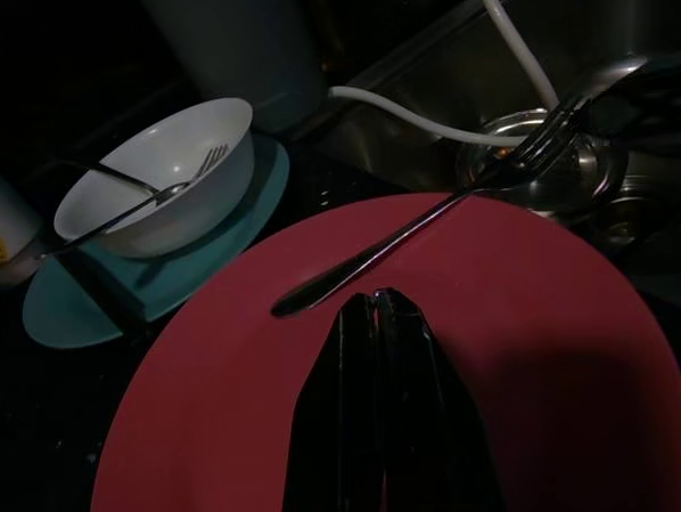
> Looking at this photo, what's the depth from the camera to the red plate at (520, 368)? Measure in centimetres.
16.8 centimetres
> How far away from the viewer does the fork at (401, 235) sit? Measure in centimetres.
22.8 centimetres
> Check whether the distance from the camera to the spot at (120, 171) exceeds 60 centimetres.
no
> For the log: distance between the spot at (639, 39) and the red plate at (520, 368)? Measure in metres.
0.613 metres
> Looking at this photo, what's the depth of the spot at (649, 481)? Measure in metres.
0.120 metres
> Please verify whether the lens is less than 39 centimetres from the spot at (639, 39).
no
